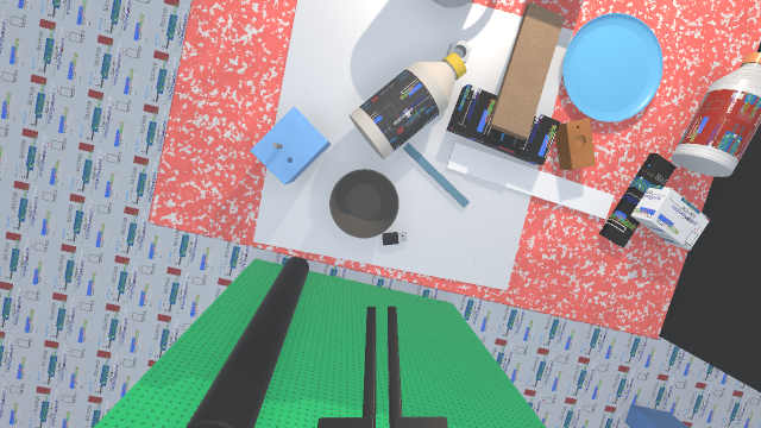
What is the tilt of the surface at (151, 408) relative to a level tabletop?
about 90°

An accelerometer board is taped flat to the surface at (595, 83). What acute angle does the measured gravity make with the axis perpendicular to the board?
about 0°

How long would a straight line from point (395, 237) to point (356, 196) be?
about 7.4 centimetres

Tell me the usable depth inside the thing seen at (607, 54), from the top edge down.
about 0.7 centimetres

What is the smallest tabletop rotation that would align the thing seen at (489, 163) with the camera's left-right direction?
about 17°

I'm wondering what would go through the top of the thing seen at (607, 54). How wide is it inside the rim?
about 13.6 centimetres

